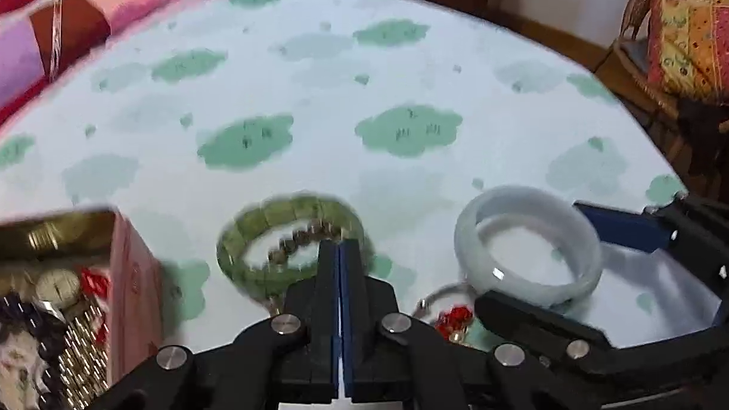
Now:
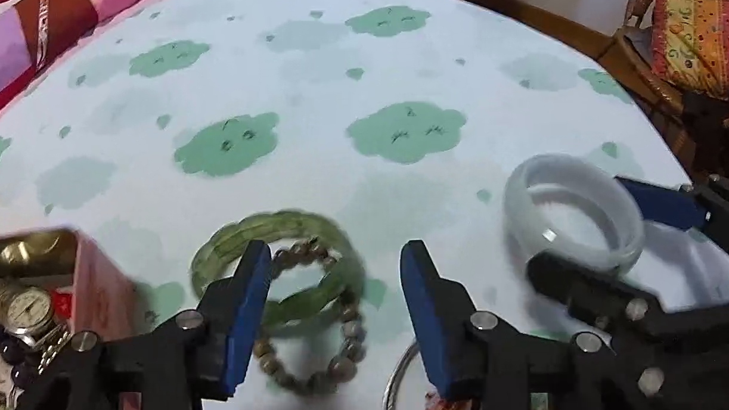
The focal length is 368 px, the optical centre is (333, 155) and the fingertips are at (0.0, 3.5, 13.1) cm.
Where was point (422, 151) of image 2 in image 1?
[423, 147]
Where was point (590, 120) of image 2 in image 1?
[577, 120]
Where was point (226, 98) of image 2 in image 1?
[243, 101]
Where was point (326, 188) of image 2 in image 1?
[338, 177]
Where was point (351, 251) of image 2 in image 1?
[361, 230]
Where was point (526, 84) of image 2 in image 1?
[517, 88]
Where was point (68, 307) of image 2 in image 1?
[98, 285]
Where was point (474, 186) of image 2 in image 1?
[469, 176]
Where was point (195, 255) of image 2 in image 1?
[221, 234]
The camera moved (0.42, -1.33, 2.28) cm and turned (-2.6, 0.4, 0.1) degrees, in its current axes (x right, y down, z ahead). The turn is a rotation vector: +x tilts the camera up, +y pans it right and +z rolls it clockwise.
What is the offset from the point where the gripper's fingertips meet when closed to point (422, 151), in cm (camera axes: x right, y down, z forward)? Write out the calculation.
Match in image 1: (423, 147)
Lens distortion: small
Corrected for the turn = (423, 147) rotated by (2.6, -0.4, -0.1) degrees = (420, 130)
Disparity in y = 130 - 151 = -21 px
Pixels from centre = 130 - 155 = -25 px
Depth = (focal length · move down - pixels from centre · move ahead) / disparity = (368 · (-1.33) - (-25) · 2.28) / (-21) = (-489.44 - (-57)) / (-21) = -432.44 / (-21) = 20.6 cm
Right of the camera = (x - centre x) · depth / focal length = (422 - 333) · 20.6 / 368 = 5.0 cm
Down from the camera = (y - centre y) · depth / focal length = (151 - 155) · 20.6 / 368 = -0.2 cm
From the fingertips = (right, down, depth) - fingertips = (5.0, -0.2, 20.6) - (0.0, 3.5, 13.1) = (5.0, -3.7, 7.5) cm
Between the fingers? no
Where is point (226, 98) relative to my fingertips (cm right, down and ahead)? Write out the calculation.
Match in image 1: (243, 101)
Lens distortion: too large to triangulate
Estimated depth ≈ 23.3 cm
Right of the camera ≈ -7.0 cm
Down from the camera ≈ -3.7 cm
From the fingertips = (right, down, depth) - fingertips = (-7.0, -3.7, 23.3) - (0.0, 3.5, 13.1) = (-7.0, -7.2, 10.2) cm
Between the fingers? no
